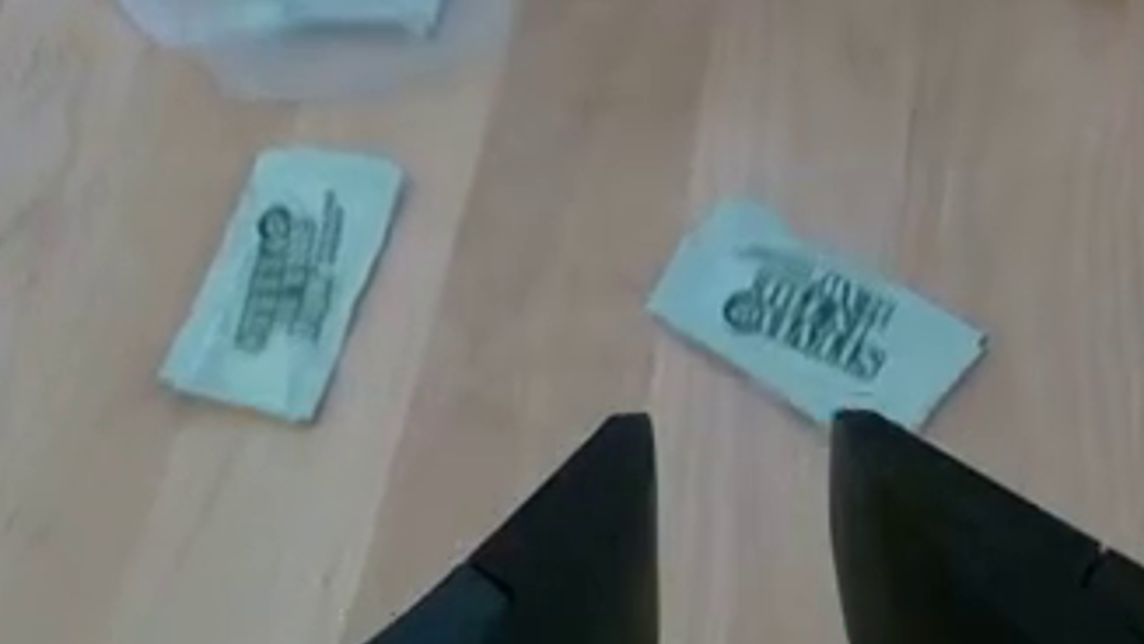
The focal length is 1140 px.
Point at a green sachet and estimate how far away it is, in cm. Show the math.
Location: (841, 341)
Edge pixels: (681, 251), (939, 399)
Span in pixels = √((939 − 681)² + (399 − 251)²) = 297 px
Physical span ≈ 5.9 cm
Depth = focal length × physical span / span in pixels = 1140 × 5.9 / 297 = 22.6 cm
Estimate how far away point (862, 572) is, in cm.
9.4
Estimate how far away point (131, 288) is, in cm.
24.7
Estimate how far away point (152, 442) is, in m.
0.23
